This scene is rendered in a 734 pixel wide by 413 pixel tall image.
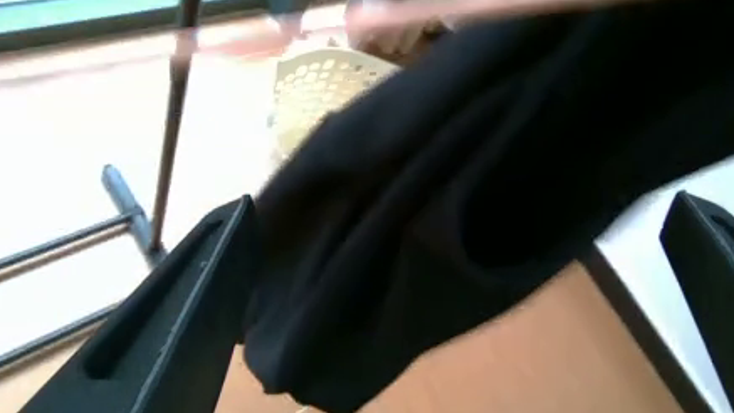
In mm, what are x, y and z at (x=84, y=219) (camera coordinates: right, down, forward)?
(-553, 27, 1143)

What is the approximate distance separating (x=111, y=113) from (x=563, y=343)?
1.264 meters

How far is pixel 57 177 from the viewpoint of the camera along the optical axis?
116.8cm

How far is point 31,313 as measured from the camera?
103.1 cm

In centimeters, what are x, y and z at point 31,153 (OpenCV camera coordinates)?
(-66.8, -10.4, 117.5)

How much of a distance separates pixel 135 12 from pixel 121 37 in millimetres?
71

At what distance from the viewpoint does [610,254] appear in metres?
1.557

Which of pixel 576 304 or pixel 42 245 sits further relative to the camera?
pixel 576 304

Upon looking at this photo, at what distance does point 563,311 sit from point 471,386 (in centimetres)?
40.2

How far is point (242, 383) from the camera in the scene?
111.2 centimetres

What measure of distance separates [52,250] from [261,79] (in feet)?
2.154

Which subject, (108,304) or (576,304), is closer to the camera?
(108,304)

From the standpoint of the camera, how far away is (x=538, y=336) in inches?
56.77

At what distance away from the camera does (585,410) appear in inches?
54.31

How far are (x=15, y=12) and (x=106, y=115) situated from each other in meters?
0.254

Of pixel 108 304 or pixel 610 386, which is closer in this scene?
pixel 108 304

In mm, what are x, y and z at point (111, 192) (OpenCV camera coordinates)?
(-518, -27, 1184)

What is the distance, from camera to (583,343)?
1484mm

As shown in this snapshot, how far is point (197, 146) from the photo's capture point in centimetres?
132.1

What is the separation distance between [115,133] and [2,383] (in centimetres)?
54.8

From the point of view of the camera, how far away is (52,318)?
1037 mm
